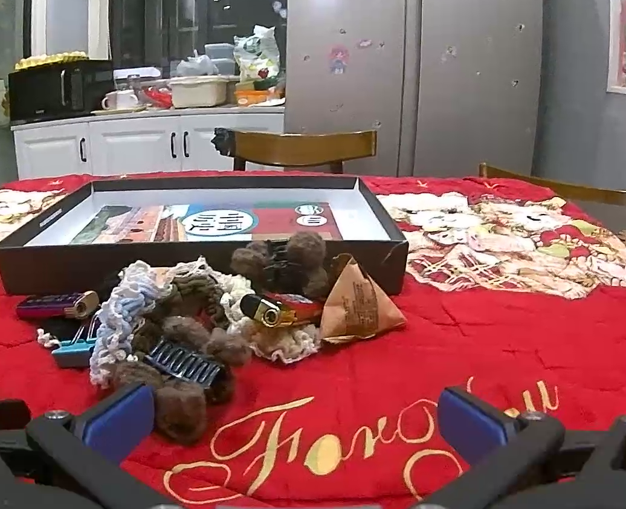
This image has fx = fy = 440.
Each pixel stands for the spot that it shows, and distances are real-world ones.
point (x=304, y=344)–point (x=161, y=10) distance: 2.40 m
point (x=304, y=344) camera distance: 0.25 m
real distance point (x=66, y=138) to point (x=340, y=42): 1.31 m
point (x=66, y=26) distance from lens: 1.97 m
